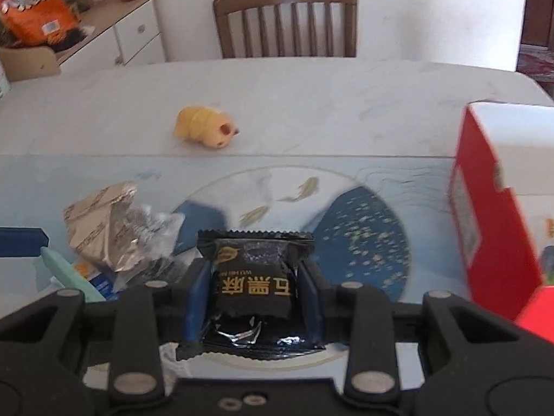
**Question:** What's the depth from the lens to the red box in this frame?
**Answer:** Approximately 34.7 centimeters.

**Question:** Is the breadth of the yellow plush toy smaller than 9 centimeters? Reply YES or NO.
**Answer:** YES.

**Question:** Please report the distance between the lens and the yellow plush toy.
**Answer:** Approximately 48.8 centimeters.

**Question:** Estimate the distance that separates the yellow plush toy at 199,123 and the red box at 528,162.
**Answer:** Approximately 37.9 centimeters.

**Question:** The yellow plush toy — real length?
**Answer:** Approximately 7.7 centimeters.

